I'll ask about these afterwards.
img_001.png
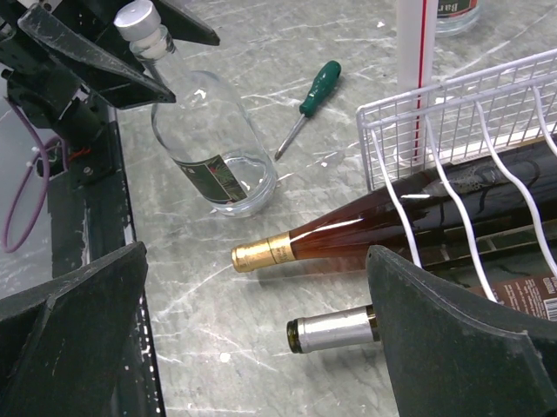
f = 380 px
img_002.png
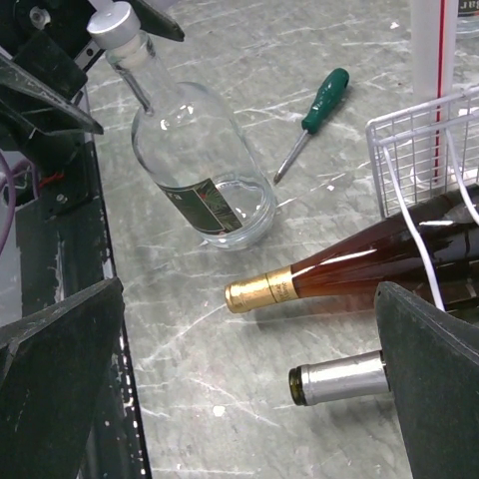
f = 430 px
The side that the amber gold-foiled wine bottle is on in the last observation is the right.
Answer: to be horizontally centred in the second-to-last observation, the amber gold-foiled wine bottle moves left.
